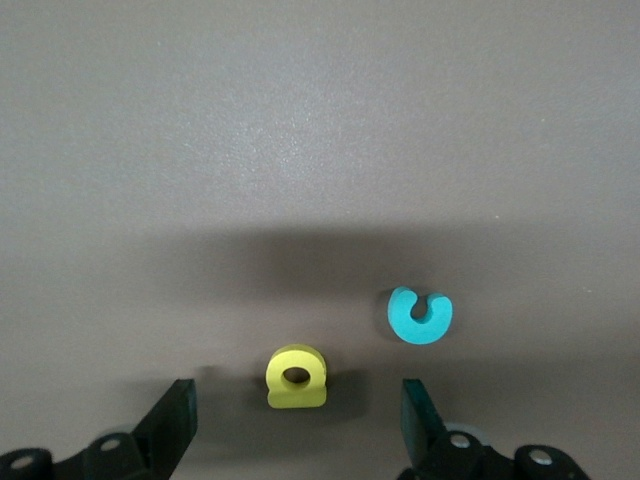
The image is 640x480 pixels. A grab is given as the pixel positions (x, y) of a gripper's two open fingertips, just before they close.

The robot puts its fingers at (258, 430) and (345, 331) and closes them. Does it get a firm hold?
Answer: Yes

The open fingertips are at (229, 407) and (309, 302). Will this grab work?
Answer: No

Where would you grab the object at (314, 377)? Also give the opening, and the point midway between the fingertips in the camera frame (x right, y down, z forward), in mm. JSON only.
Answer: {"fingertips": [[241, 374], [351, 373]], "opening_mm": 46, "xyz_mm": [-11, 55, 163]}

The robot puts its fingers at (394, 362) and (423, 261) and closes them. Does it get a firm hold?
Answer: Yes

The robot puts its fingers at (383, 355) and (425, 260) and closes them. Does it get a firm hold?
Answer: Yes

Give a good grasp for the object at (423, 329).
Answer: [[376, 349], [463, 275]]

